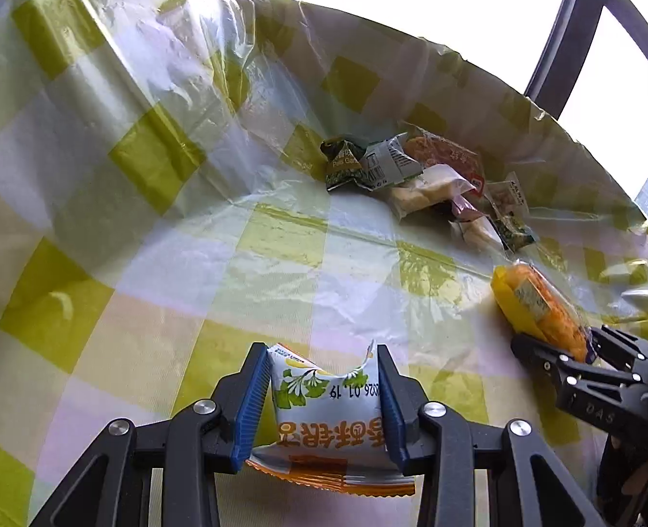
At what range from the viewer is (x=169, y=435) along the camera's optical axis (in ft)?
0.197

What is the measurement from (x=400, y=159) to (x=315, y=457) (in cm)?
25.5

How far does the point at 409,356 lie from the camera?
161mm

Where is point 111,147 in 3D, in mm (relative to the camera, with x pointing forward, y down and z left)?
(126, -66, 118)

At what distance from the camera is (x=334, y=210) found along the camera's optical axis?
242 mm

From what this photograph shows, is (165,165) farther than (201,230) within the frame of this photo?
No

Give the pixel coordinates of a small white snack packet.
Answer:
(328, 414)

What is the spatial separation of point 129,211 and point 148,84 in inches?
3.22

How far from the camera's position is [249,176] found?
0.228 meters

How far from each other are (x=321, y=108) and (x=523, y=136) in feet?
0.912

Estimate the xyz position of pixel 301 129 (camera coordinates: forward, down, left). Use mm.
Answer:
(274, -132, 22)

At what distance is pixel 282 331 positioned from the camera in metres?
0.152

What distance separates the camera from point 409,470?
62mm

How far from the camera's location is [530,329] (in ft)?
0.564

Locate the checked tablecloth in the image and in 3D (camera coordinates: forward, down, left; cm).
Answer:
(129,279), at (14.3, 0.8, 11.0)

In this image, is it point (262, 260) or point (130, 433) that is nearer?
point (130, 433)

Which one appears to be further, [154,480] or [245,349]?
[245,349]

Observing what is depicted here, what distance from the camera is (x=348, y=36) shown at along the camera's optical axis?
267 mm

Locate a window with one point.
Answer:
(613,85)

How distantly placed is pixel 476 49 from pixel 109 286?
23.99 inches
